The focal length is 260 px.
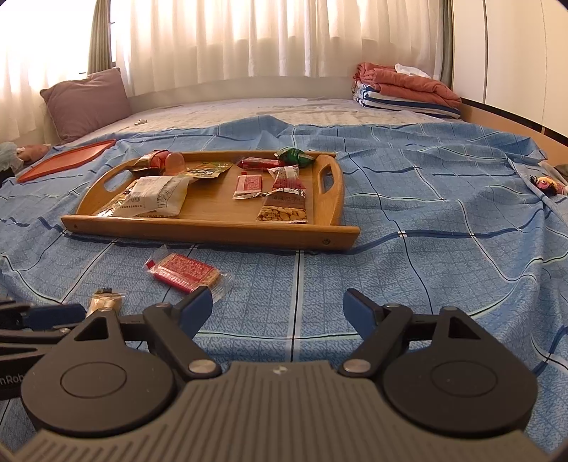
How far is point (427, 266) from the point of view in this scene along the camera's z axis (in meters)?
0.22

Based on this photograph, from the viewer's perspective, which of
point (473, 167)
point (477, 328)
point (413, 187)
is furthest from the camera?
point (473, 167)

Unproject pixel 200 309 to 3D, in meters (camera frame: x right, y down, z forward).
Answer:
(-0.037, 0.038, 0.114)

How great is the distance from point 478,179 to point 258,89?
142.5 cm

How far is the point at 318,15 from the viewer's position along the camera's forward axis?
1.19m

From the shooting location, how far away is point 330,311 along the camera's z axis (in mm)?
188

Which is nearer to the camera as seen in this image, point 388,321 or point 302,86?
point 388,321

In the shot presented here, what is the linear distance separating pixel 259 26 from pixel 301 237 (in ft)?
5.22

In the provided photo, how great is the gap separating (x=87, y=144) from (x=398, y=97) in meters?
1.38

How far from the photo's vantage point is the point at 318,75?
1391 millimetres

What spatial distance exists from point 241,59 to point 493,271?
5.430 ft

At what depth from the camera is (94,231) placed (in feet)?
0.90

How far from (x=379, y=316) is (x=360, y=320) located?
1.5 cm

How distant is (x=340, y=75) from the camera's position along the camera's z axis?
1.41 meters

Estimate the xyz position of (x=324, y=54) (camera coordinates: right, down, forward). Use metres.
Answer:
(0.258, -1.020, 1.319)

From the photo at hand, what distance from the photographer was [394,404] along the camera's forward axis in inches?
1.64

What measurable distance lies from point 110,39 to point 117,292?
205.7 cm

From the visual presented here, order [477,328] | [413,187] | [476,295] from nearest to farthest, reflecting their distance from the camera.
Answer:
[477,328]
[476,295]
[413,187]

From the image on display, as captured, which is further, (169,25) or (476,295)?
(169,25)

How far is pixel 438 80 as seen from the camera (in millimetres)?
1318

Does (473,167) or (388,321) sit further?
(473,167)

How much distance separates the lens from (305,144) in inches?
20.64

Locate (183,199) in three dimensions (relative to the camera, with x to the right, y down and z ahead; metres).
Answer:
(-0.125, -0.035, 0.325)
